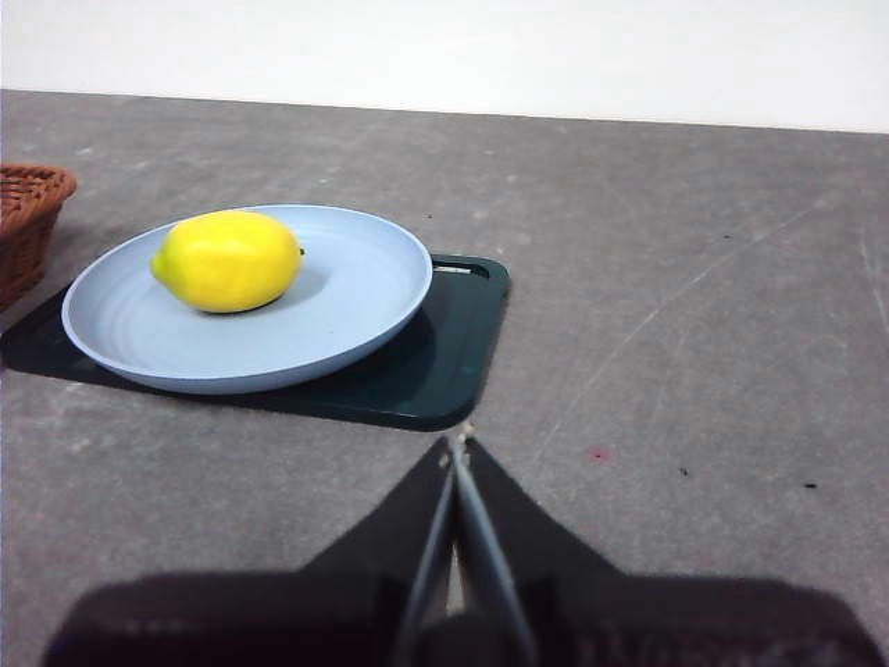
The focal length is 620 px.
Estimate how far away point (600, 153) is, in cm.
61.1
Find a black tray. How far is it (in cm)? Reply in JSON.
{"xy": [421, 382], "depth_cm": 31.8}
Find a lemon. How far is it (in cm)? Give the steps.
Location: (224, 260)
Edge pixels: (225, 211), (225, 311)
Size in pixels = 311 - 211 = 100 px
Real size: about 5.6 cm
Depth = focal length * real size / size in pixels = 620 * 5.6 / 100 = 34.7 cm
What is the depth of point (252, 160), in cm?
60.1
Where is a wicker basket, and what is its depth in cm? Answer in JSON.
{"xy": [35, 191], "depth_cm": 37.6}
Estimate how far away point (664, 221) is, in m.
0.484
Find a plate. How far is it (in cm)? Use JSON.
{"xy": [363, 281], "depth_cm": 39.0}
